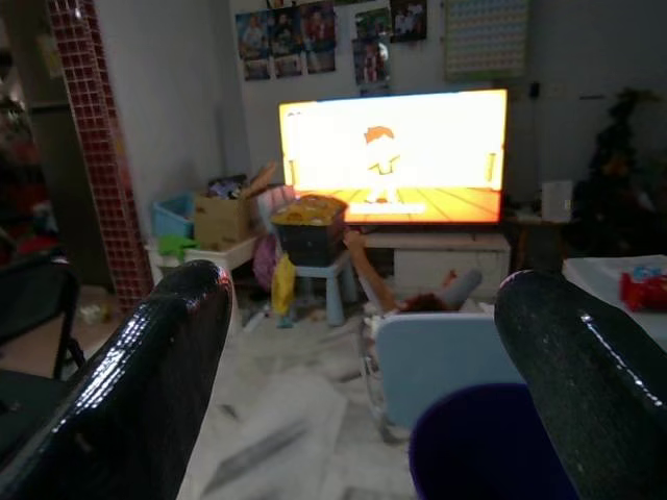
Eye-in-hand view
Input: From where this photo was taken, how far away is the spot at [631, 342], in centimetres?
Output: It's about 6.4 centimetres away.
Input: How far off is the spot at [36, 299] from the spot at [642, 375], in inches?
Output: Roughly 40.6 inches.
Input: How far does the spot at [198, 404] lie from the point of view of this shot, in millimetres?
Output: Around 82 millimetres.
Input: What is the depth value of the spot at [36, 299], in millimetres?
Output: 855 millimetres, roughly.
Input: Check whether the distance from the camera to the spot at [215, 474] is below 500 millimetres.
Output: No.
